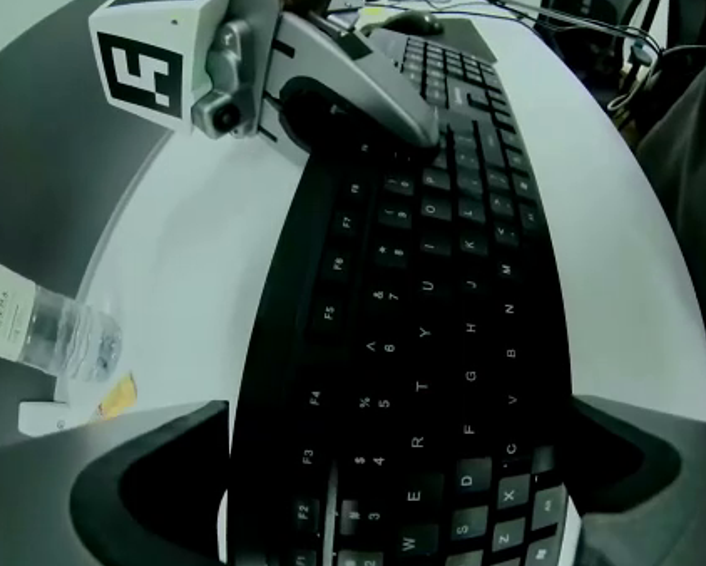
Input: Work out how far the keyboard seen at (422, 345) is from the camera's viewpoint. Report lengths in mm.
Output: 99 millimetres
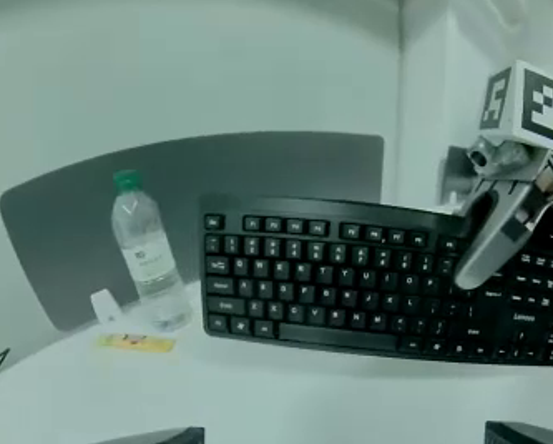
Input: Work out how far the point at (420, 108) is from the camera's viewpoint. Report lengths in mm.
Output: 966 millimetres
